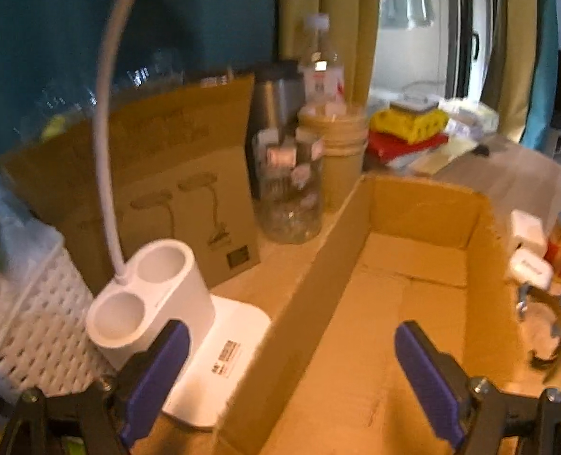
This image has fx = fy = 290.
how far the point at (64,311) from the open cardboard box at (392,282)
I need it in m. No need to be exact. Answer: 0.25 m
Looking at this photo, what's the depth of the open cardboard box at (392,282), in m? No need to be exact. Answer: 0.23 m
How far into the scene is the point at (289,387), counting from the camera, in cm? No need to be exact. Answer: 16 cm
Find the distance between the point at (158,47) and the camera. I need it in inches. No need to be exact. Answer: 8 in
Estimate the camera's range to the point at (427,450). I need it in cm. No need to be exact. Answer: 12 cm
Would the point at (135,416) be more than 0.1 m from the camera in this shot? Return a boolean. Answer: False
